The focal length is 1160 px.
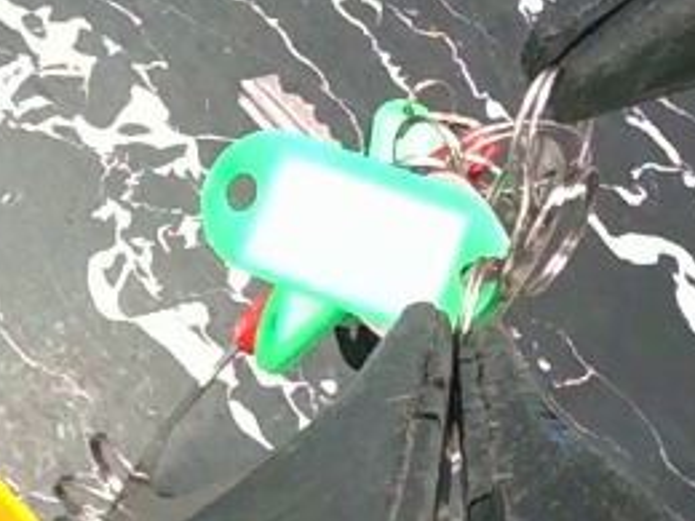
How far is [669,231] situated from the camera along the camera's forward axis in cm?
40.7

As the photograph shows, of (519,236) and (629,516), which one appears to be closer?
(629,516)

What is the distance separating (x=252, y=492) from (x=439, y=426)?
21mm

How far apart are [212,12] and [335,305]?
229mm

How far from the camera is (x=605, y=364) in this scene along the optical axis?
0.374m

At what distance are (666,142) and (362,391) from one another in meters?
0.339

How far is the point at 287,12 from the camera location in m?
0.386

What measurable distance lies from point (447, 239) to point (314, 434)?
64 millimetres

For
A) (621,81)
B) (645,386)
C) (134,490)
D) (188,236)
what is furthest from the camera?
(645,386)

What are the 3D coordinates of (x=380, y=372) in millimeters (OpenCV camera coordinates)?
(4, 11, 117)

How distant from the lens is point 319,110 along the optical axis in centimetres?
37.4

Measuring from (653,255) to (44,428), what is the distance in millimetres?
212

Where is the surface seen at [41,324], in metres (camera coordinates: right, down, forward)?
(-0.079, 0.016, 0.314)

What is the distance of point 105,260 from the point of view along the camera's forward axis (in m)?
0.328

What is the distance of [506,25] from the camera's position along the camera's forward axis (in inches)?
16.51

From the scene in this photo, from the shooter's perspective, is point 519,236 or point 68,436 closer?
point 519,236

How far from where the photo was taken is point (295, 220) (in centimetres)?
16.5

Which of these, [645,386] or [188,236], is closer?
[188,236]

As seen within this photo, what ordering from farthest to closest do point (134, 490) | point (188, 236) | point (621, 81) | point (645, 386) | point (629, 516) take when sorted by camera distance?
point (645, 386) → point (188, 236) → point (134, 490) → point (621, 81) → point (629, 516)

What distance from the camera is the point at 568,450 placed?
95 millimetres

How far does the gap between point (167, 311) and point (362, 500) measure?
24.9 cm

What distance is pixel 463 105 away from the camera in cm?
39.6

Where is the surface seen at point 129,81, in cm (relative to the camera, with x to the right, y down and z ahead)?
(-6.4, -5.4, 35.4)
